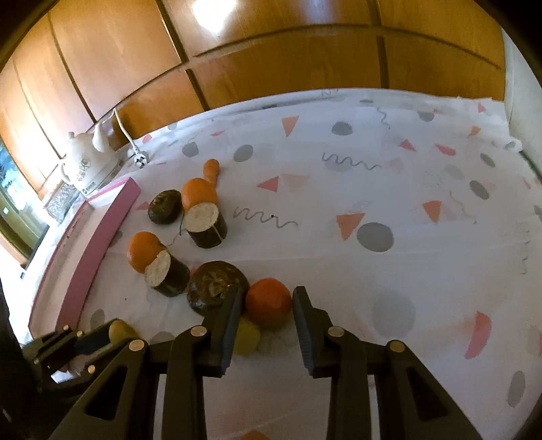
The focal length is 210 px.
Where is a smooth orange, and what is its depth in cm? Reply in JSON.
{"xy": [269, 305], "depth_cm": 11.1}
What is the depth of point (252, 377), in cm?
10.6
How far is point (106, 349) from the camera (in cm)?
10.2
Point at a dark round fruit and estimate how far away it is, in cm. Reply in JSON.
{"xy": [217, 291], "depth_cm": 12.8}
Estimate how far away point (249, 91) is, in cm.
35.7
